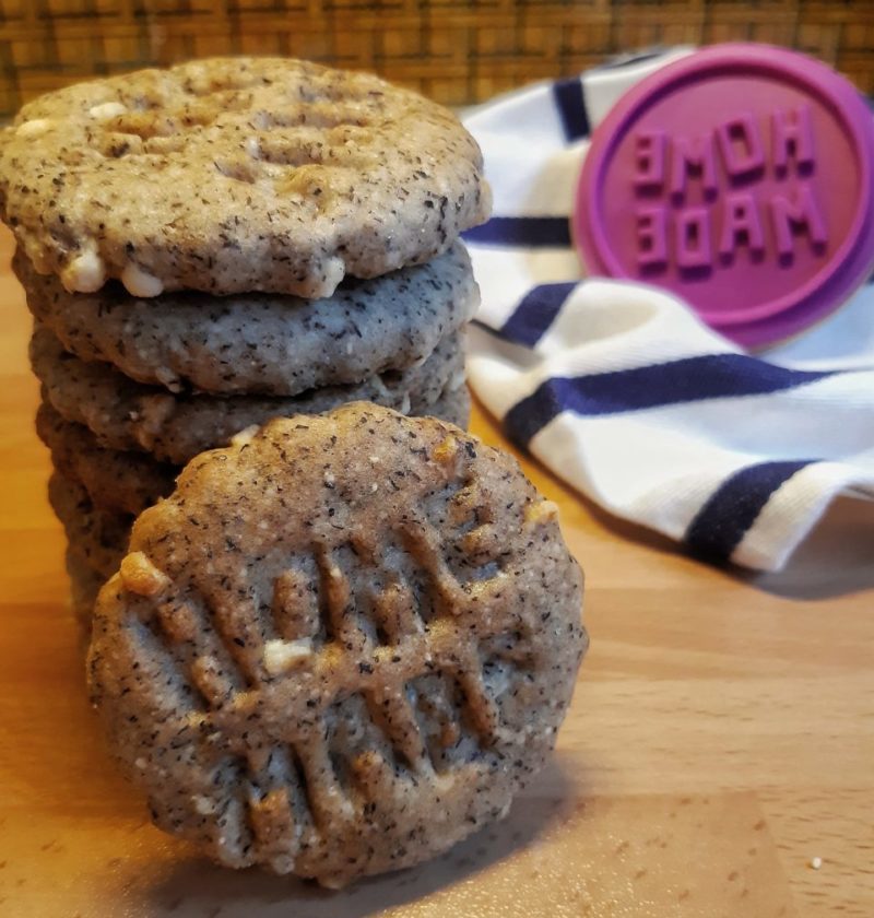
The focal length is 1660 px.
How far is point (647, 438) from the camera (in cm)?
31.9
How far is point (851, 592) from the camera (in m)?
0.287
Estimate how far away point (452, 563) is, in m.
0.226
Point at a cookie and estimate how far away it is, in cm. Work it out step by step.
Position in the image: (338, 644)
Edge pixels: (132, 771), (552, 513)
Size in the image = √((552 − 132)² + (771 − 513)²) = 493 px
Actual size ≈ 6.6 cm
Depth = focal length × actual size / size in the image = 1660 × 6.6 / 493 = 22.2 cm
